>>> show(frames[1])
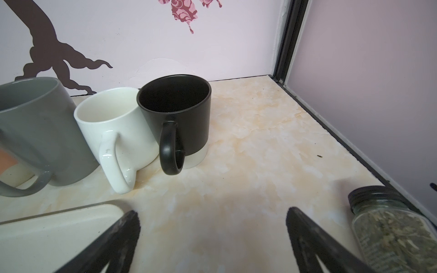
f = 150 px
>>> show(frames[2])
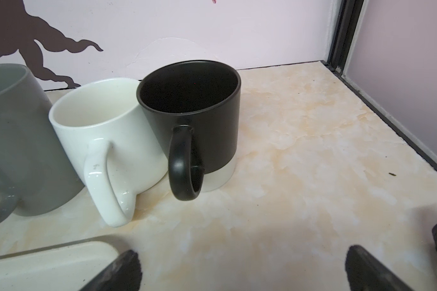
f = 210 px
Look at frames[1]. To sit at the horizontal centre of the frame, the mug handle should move right.
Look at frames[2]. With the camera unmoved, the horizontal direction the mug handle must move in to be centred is right.
